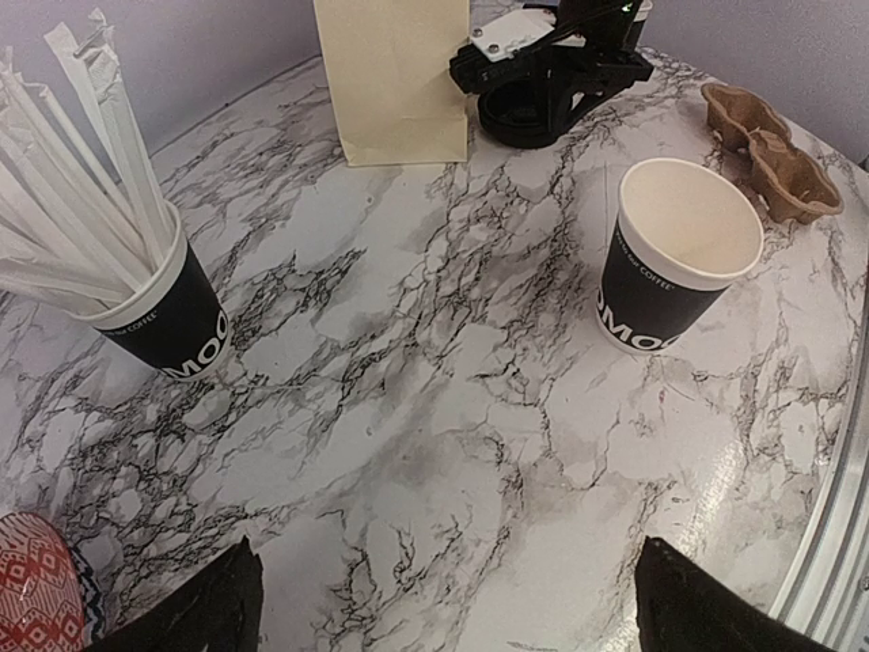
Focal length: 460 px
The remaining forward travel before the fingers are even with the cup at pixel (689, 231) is 19.6 cm.
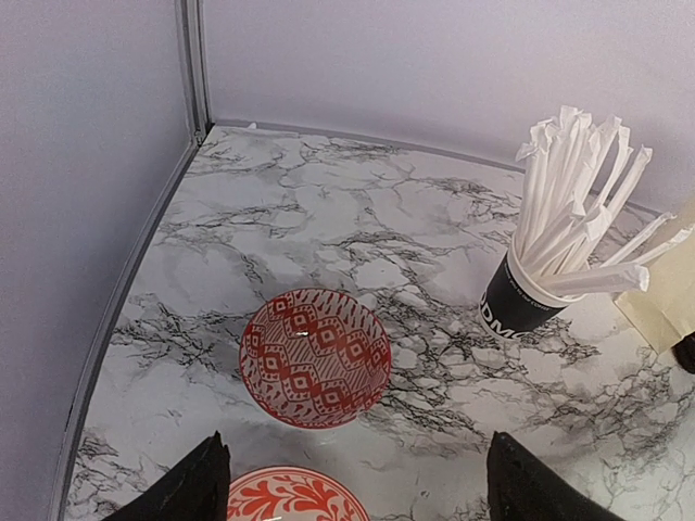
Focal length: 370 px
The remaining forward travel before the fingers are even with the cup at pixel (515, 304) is 20.7 cm.
